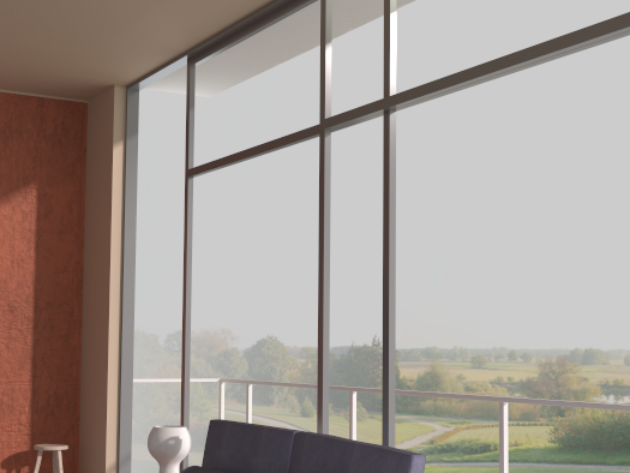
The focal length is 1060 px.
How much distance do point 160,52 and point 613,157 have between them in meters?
18.5

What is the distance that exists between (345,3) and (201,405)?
19.6 meters

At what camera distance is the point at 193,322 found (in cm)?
2466

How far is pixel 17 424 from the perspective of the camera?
24.8 ft

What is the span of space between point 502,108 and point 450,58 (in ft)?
5.44

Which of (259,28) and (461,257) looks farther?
(461,257)

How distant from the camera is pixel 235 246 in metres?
24.7

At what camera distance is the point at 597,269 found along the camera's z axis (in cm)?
2341

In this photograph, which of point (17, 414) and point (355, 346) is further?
point (355, 346)

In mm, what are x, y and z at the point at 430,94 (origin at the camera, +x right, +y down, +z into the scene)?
(482, -594, 4486)

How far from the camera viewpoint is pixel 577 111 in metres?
23.8

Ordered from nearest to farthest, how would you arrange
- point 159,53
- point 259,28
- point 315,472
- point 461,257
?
point 315,472, point 259,28, point 159,53, point 461,257

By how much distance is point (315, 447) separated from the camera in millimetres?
4283

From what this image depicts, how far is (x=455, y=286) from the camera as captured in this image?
23.8 metres

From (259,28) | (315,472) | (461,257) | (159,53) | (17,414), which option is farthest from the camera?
(461,257)

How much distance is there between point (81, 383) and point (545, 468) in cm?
1720

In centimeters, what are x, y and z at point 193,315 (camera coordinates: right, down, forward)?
(-282, 183, 2469)

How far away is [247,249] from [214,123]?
10.2ft

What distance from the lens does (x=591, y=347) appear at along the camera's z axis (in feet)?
76.3

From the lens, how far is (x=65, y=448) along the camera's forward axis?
24.2ft

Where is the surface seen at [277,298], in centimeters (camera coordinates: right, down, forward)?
(-86, 142, 2443)

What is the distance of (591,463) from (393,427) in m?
19.6
